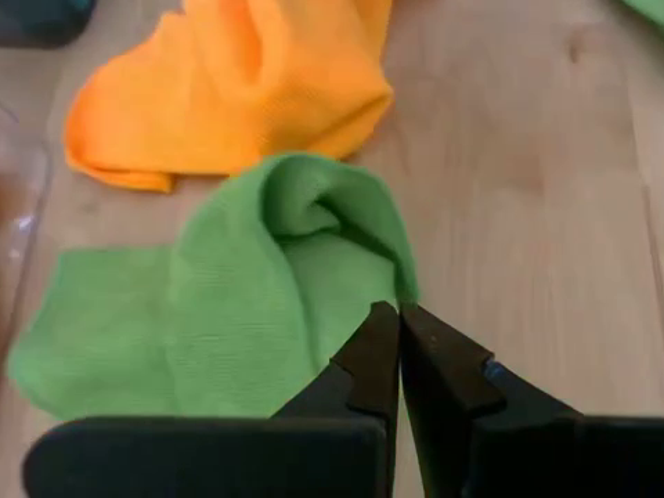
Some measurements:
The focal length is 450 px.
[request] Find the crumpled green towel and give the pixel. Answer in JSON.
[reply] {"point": [227, 305]}
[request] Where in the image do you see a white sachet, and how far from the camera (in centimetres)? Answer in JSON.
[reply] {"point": null, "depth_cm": null}
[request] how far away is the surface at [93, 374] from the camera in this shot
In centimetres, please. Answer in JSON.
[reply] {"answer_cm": 17.1}
